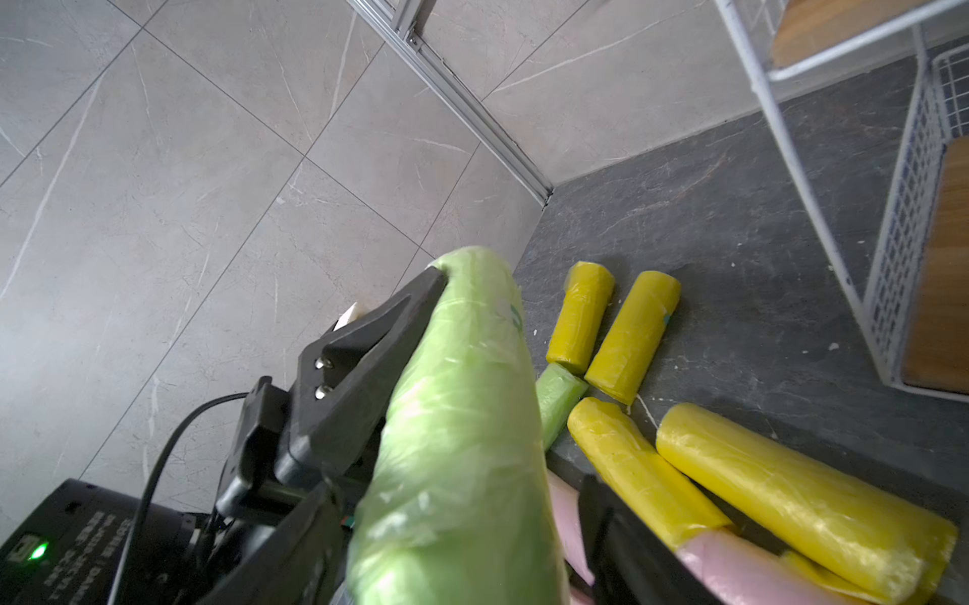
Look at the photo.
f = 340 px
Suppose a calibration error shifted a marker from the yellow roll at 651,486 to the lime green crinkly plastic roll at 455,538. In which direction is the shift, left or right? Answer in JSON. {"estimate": "left"}
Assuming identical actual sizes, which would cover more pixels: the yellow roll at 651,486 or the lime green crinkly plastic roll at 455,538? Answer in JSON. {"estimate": "the lime green crinkly plastic roll"}
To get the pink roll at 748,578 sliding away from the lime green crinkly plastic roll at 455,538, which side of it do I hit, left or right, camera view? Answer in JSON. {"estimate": "left"}
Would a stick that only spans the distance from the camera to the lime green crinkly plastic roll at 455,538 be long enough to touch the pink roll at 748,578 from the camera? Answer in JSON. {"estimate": "no"}
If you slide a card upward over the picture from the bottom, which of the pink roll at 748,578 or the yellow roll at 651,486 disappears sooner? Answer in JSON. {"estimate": "the pink roll"}
